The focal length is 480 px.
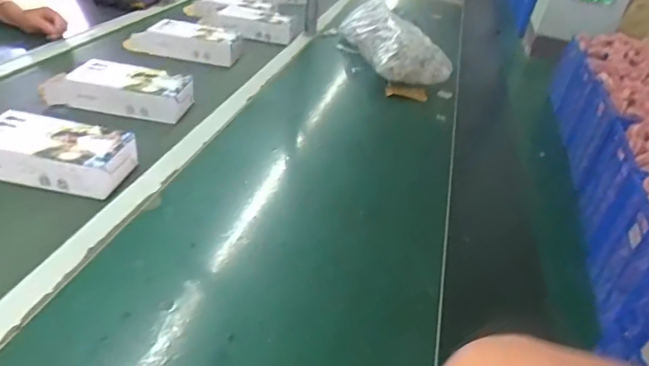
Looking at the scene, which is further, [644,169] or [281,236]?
[644,169]

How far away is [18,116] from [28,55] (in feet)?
1.349

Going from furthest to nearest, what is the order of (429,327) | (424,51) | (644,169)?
(644,169) → (424,51) → (429,327)

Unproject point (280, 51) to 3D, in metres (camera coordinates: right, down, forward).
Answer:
(-0.113, -0.336, 1.231)

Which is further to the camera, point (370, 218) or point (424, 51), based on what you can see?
point (424, 51)

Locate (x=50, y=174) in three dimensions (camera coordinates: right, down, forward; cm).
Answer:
(-36.2, -1.1, 63.4)

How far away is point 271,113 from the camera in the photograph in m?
1.053

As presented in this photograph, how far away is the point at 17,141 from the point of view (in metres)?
0.634

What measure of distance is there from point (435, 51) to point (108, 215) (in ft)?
2.586

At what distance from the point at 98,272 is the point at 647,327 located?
4.260 ft

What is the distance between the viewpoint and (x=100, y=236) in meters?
0.573

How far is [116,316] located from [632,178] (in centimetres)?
170.4

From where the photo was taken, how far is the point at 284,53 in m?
1.211

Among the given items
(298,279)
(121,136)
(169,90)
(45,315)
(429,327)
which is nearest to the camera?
(45,315)

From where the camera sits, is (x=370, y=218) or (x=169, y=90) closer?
(x=370, y=218)

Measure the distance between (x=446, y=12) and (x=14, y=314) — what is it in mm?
1544

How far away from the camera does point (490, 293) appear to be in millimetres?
1467

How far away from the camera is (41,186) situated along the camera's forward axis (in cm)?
64.9

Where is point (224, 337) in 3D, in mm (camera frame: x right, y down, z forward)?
(-101, 155, 487)

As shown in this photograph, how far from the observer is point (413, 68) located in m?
1.084

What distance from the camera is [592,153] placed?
87.72 inches

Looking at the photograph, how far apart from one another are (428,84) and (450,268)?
0.736 metres

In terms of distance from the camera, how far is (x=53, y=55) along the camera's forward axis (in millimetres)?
1045
